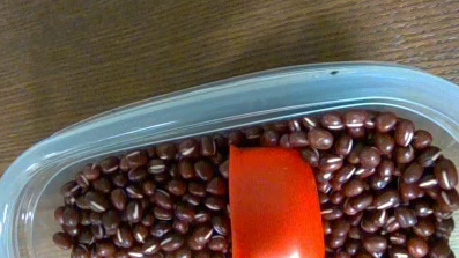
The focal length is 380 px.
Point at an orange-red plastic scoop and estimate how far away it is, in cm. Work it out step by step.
Pixel: (275, 205)
Opposite edges: (232, 231), (322, 227)
Apparent span = sqrt((322 - 232)^2 + (231 - 227)^2) = 90 px
Real span: about 2.9 cm
Distance from the camera = focal length * real span / apparent span = 380 * 2.9 / 90 = 12.2 cm
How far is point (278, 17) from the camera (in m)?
0.16
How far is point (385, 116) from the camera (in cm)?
11.1
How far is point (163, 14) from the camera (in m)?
0.17
